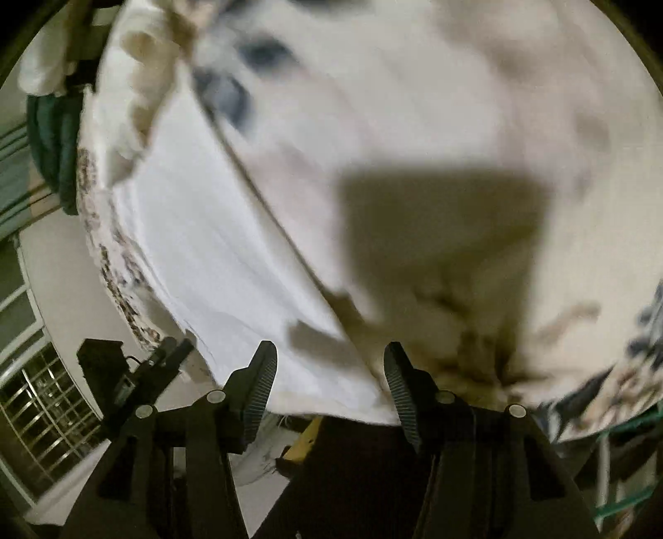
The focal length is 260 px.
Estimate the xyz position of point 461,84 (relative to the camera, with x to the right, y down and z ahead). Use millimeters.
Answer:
(42, -62, 55)

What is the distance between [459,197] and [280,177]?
0.078 metres

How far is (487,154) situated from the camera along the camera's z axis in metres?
0.064

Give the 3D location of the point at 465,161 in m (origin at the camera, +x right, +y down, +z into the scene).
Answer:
(0.045, -0.039, 0.069)

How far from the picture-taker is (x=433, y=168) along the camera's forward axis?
3.02 inches

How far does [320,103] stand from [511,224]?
3.34 inches

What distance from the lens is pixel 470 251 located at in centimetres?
8.3

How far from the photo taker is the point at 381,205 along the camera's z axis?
0.094m

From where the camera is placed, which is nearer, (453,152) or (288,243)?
(453,152)

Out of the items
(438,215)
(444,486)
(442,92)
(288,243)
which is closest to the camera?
(444,486)

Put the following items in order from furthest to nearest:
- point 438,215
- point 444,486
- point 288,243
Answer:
point 288,243, point 438,215, point 444,486

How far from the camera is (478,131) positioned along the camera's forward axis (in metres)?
0.061

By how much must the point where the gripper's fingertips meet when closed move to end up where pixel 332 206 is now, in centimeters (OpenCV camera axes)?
(0.0, -6.8, -2.4)

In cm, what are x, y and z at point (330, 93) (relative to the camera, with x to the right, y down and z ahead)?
(0.1, -7.2, 7.9)

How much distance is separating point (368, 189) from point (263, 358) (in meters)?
0.083

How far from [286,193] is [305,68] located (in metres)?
0.059

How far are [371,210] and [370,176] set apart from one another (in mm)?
14

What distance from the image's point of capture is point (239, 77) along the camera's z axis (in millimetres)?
92

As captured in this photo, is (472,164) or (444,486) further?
(472,164)

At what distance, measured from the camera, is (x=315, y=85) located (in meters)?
0.080

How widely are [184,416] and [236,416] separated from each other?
20mm

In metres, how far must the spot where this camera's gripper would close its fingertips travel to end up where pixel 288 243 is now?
0.060

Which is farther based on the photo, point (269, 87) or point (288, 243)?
point (288, 243)

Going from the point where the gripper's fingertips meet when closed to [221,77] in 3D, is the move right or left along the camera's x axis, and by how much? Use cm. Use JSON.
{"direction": "left", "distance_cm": 6.0}

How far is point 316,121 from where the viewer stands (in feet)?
0.290

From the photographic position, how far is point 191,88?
0.109 m
